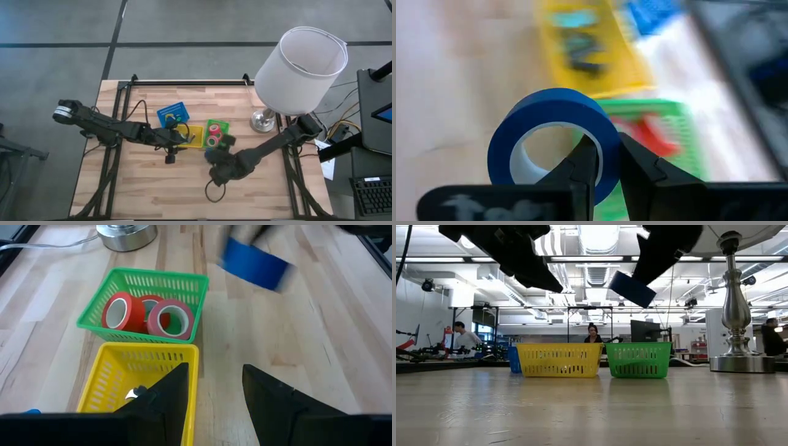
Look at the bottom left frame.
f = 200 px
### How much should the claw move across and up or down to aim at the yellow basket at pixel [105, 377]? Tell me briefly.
Roughly 0.117m left and 0.066m down.

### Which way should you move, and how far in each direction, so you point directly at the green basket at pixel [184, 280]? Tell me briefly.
0.030m left and 0.034m up, then it's aligned.

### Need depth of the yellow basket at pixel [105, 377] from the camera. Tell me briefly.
The yellow basket at pixel [105, 377] sits about 0.227m away.

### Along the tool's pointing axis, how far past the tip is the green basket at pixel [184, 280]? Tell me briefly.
About 0.198m along the axis.

